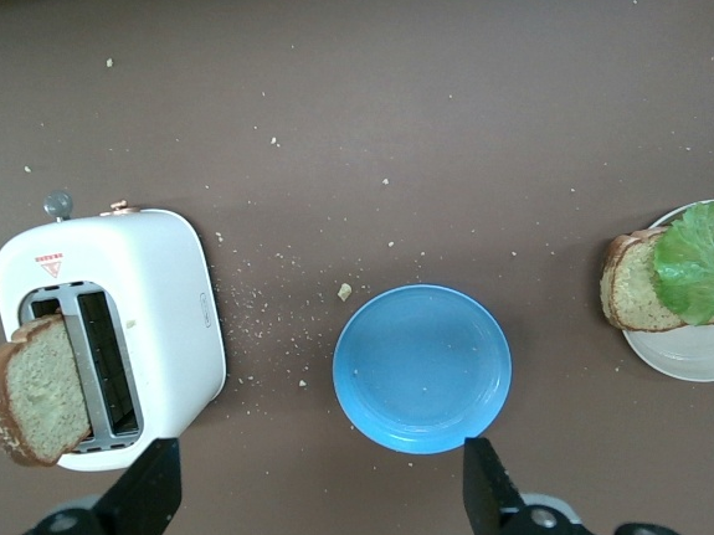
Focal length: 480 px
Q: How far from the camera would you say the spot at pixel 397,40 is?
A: ~50.5 centimetres
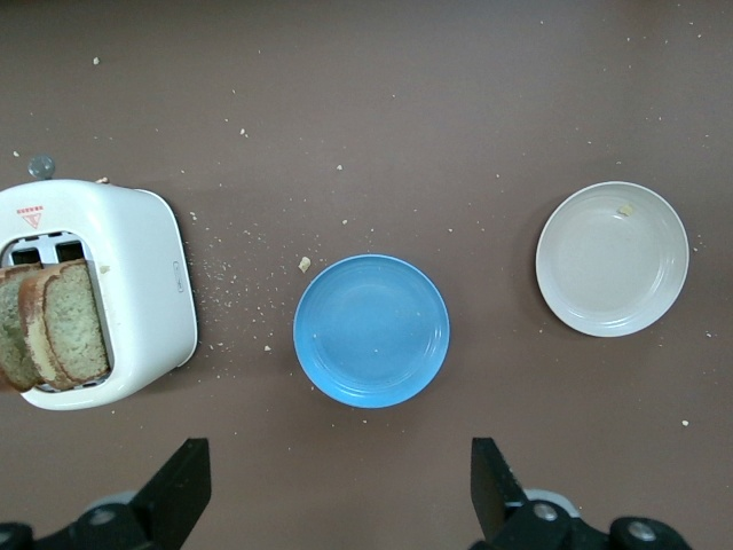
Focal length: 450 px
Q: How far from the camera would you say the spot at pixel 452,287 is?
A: ~58.1 centimetres
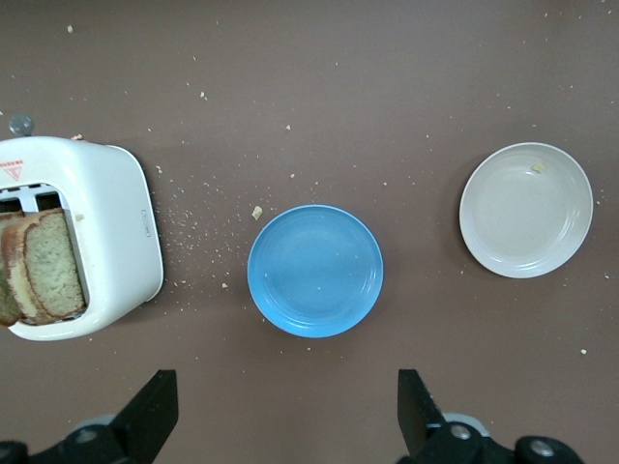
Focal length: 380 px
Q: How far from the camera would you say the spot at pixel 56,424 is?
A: ~59.4 centimetres
